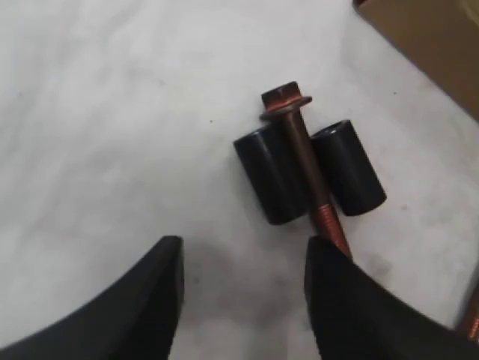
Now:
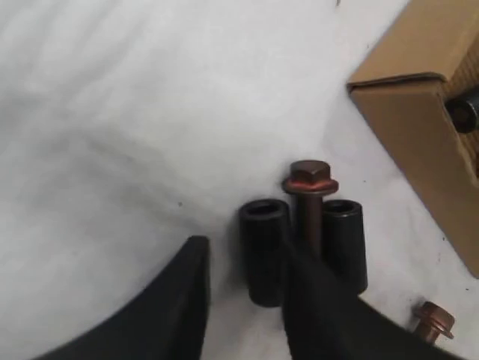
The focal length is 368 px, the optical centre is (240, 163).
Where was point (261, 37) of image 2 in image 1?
out of view
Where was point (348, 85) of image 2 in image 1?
[354, 1]
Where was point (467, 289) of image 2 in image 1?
out of view
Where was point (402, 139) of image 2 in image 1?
[420, 38]
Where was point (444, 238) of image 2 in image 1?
out of view
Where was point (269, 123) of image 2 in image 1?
[281, 45]
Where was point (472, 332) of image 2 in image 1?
out of view
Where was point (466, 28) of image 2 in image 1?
out of view
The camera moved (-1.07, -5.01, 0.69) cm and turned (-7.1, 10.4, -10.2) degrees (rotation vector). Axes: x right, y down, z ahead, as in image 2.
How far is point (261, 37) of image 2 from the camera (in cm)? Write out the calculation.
Match in image 1: out of view, so can't triangulate
Depth by eye: about 13.3 cm
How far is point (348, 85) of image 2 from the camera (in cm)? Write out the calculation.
Match in image 1: (354, 1)
Lens distortion: small
Corrected for the turn = (354, 1) rotated by (7.1, -10.4, 10.2) degrees = (320, -30)
Parallax in y = -30 - 85 = -115 px
Pixels from centre = -30 - 163 = -193 px
Depth = (focal length * move down - pixels from centre * move ahead) / parallax = (368 * (-5.01) - (-193) * 0.69) / (-115) = (-1843.68 - (-133.17)) / (-115) = -1710.51 / (-115) = 14.9 cm
